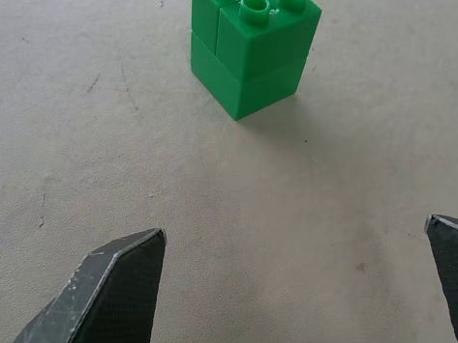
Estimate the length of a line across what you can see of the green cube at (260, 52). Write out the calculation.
True size ~ 4.8 cm
Edges: (190, 52), (308, 52)
Apparent size = 308 - 190 = 118 px
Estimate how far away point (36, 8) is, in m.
0.170
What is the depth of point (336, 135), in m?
0.170
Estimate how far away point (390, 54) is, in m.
0.208
